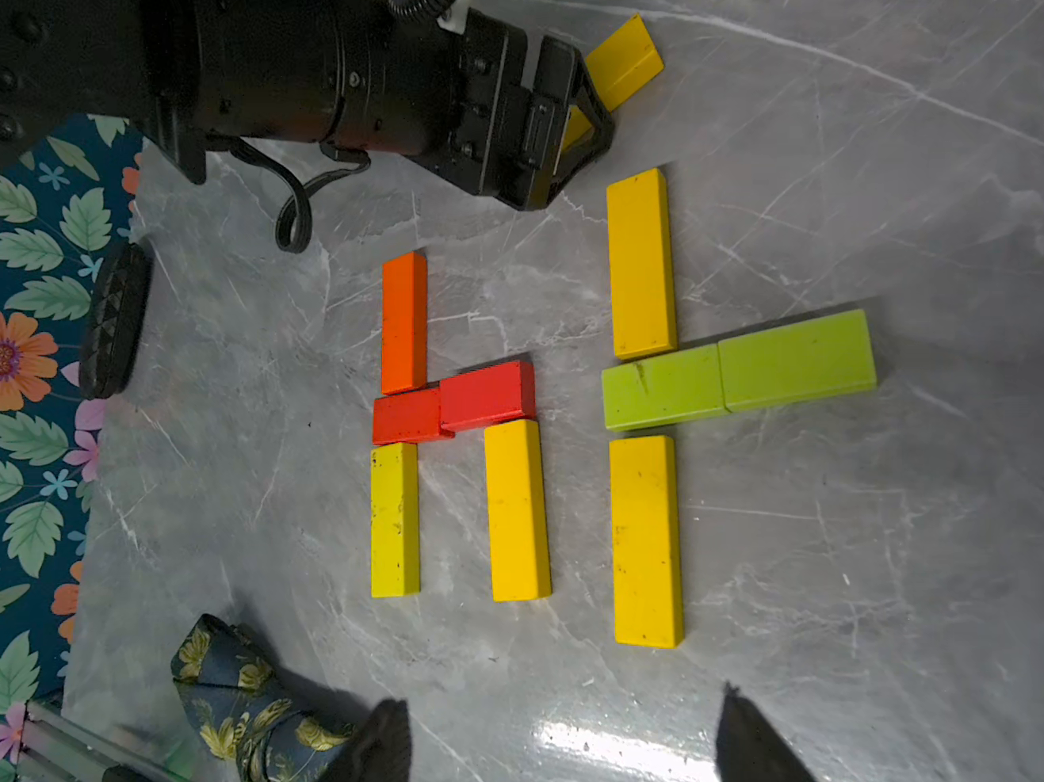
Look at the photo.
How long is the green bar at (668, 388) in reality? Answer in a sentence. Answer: The longest measurement of the green bar at (668, 388) is around 5.7 cm.
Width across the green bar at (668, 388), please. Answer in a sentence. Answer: The true width of the green bar at (668, 388) is 3.1 cm.
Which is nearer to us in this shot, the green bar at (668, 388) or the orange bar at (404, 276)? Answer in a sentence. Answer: Between the green bar at (668, 388) and the orange bar at (404, 276), the one more in the foreground is the green bar.
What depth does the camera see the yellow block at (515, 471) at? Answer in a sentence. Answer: Along the camera's viewing axis, the yellow block at (515, 471) is 29.3 cm out.
